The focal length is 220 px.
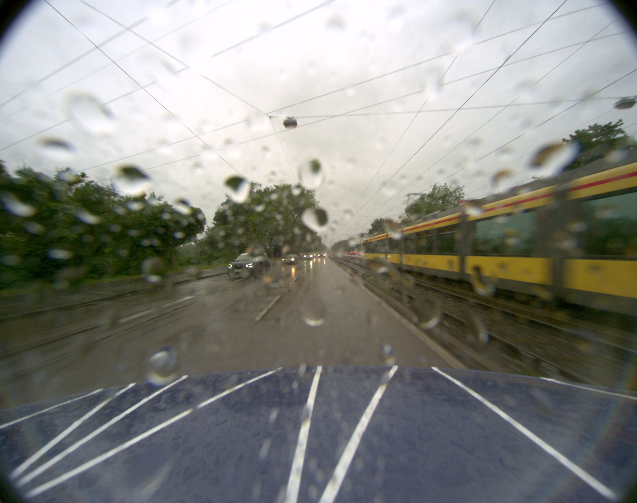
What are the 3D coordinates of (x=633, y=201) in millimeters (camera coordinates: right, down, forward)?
(5453, -869, 3850)

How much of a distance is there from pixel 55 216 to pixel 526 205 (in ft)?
54.6

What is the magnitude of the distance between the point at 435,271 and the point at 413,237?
3217 mm

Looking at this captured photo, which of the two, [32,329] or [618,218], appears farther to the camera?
[32,329]

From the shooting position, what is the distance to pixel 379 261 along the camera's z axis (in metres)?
20.6

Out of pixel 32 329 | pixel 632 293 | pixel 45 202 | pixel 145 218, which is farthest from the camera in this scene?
pixel 145 218

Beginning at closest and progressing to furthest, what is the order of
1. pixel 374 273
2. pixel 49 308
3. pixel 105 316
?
pixel 105 316
pixel 49 308
pixel 374 273

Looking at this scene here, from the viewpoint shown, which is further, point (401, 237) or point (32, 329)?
point (401, 237)

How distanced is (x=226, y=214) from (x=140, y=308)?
158 feet

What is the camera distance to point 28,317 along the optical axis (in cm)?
625

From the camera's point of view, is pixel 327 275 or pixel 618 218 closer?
pixel 618 218

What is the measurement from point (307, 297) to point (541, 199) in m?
7.13

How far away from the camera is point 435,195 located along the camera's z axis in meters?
46.5

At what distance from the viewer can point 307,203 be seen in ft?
155

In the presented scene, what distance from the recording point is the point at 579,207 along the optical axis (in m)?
4.66

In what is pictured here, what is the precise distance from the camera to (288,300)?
7890mm

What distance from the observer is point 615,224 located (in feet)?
13.6

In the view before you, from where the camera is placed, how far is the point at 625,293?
3904 millimetres

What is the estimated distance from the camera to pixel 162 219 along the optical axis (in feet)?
48.6

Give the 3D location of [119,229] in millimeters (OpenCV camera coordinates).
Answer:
(-13092, -1415, 14884)

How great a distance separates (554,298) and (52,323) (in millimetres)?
12478

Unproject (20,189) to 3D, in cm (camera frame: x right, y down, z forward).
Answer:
(-980, -204, 748)

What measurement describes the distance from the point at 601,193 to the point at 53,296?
16.7m
